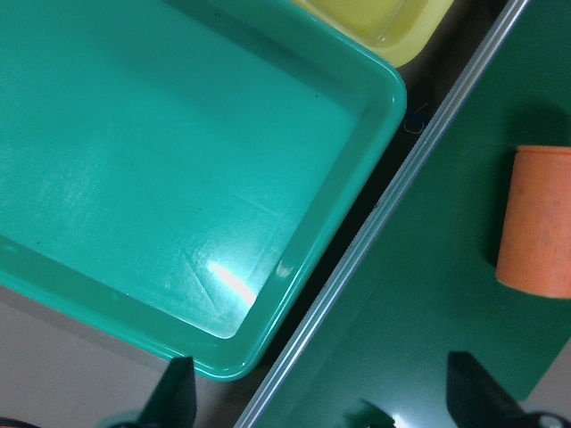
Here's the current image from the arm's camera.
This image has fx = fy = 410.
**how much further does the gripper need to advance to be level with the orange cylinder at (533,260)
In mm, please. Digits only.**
72

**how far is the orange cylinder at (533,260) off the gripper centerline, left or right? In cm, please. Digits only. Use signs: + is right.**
+12.4

